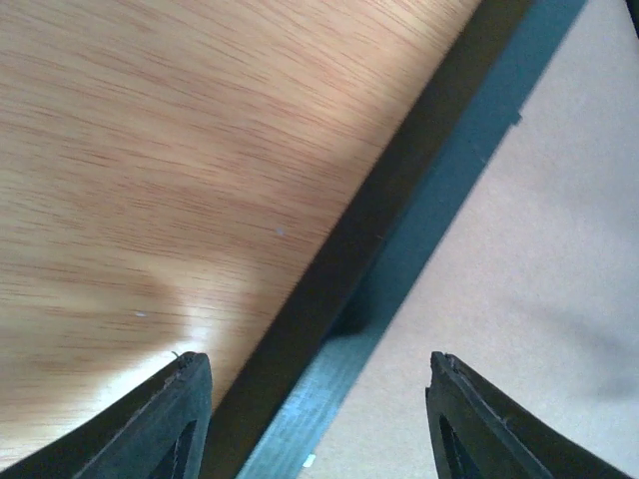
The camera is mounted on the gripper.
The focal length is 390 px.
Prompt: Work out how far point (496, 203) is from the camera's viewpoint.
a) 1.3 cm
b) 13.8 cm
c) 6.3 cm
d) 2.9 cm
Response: b)

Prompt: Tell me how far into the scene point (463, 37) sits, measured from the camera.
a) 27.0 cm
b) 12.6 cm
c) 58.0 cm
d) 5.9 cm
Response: b)

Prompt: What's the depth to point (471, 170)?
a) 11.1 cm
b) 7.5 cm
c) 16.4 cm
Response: a)

